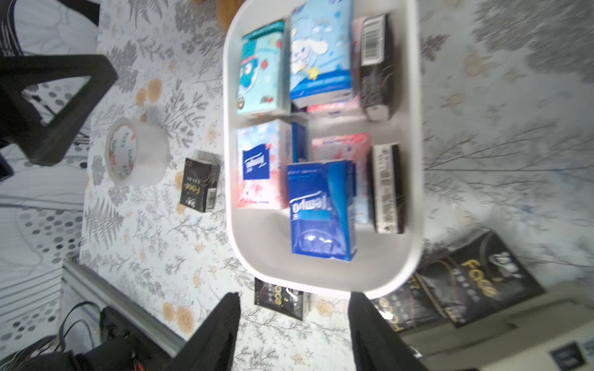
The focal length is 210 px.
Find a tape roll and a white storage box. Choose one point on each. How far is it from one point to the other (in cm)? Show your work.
Tape roll: pixel (137, 144), depth ≈ 30.1 cm
White storage box: pixel (382, 266), depth ≈ 15.7 cm
Gap in the image plane ≈ 31.4 cm
Depth gap = 30.1 - 15.7 = 14.4 cm
Total distance = √(gap in the image plane² + depth gap²) = √(31.4² + 14.4²) = 34.5 cm
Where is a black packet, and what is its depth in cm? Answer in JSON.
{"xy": [479, 281], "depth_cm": 15.3}
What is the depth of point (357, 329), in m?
0.084
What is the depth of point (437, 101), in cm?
18.3
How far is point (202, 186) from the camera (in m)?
0.275
